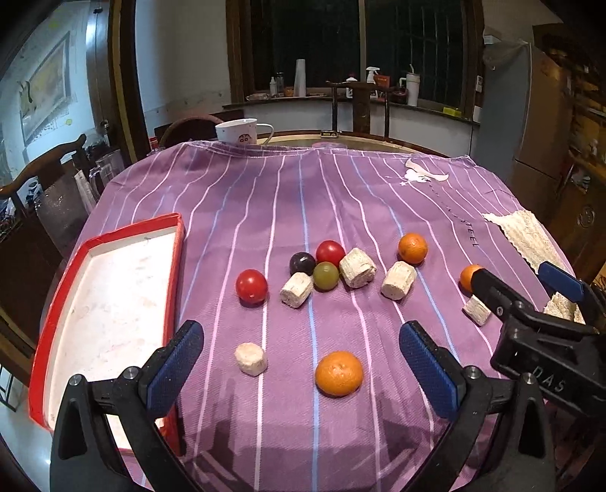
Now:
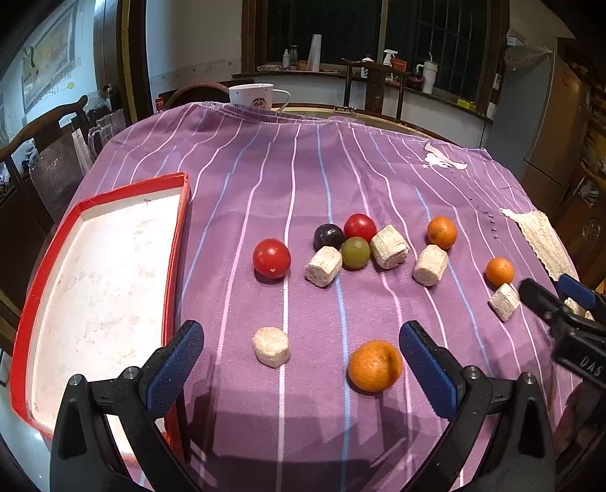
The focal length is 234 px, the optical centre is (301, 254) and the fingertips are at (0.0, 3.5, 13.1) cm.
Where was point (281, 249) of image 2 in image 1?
[259, 278]
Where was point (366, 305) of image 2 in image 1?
[334, 321]
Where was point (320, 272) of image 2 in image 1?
[292, 295]
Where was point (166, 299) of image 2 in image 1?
[165, 324]
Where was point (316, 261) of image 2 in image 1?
[288, 286]
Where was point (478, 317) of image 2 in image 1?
[451, 324]
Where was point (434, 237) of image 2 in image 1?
[404, 253]
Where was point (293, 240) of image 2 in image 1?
[272, 268]
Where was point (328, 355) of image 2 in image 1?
[300, 366]
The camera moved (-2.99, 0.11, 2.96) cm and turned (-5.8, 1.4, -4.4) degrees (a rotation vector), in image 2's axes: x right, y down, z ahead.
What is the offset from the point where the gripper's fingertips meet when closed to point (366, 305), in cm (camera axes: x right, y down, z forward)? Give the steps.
Match in image 1: (334, 321)
Lens distortion: small
With the camera's turn undone = (334, 321) rotated by (5.8, -1.4, 4.4) degrees = (323, 298)
Parallax in x = 323 - 366 = -43 px
Pixels from centre = 323 - 301 = 22 px
Depth = (focal length · move right - pixels from centre · move ahead) / parallax = (234 · (-2.99) - 22 · 2.96) / (-43) = (-699.66 - 65.12) / (-43) = -764.78 / (-43) = 17.8 cm
Right of the camera ≈ 5.1 cm
Down from the camera ≈ 4.1 cm
From the fingertips = (right, down, depth) - fingertips = (5.1, 4.1, 17.8) - (0.0, 3.5, 13.1) = (5.1, 0.6, 4.7) cm
Between the fingers? no
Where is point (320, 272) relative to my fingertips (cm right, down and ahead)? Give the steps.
Match in image 1: (292, 295)
Lens distortion: small
With the camera's turn undone = (292, 295) rotated by (5.8, -1.4, 4.4) degrees = (284, 270)
Parallax in x = 284 - 320 = -36 px
Pixels from centre = 284 - 301 = -17 px
Depth = (focal length · move right - pixels from centre · move ahead) / parallax = (234 · (-2.99) - (-17) · 2.96) / (-36) = (-699.66 - (-50.32)) / (-36) = -649.34 / (-36) = 18.0 cm
Right of the camera = (x - centre x) · depth / focal length = (320 - 301) · 18.0 / 234 = 1.5 cm
Down from the camera = (y - centre y) · depth / focal length = (272 - 254) · 18.0 / 234 = 1.4 cm
From the fingertips = (right, down, depth) - fingertips = (1.5, 1.4, 18.0) - (0.0, 3.5, 13.1) = (1.5, -2.1, 4.9) cm
Between the fingers? no
